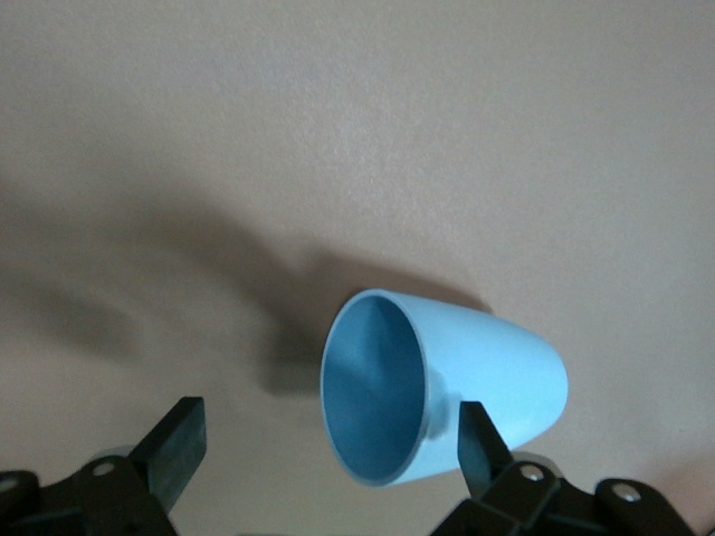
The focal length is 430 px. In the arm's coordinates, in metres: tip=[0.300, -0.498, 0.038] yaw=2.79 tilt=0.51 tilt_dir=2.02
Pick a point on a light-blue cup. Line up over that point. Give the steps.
Light-blue cup: at (406, 356)
Where the gripper would land: (301, 366)
Error right in the picture ≈ 0.053 m
Error up in the picture ≈ -0.008 m, ignoring height (the point only appears above the landing spot because of the viewpoint)
Picture right, in the arm's axes = (cos(yaw), sin(yaw)) = (cos(2.79), sin(2.79)) = (-0.939, 0.344)
Picture up, in the arm's axes = (-sin(yaw), cos(yaw)) = (-0.344, -0.939)
Move = error right × picture right + error up × picture up = 0.053 × (-0.939, 0.344) + (-0.008) × (-0.344, -0.939) = (-0.047, 0.026) m
Target = tip + move = (0.300, -0.498) + (-0.047, 0.026) = (0.253, -0.472) m
Distance to move = √((-0.047)² + 0.026²) = 0.054 m
Lined up already (within 0.02 m)? 0.054 ≥ 0.02, so no
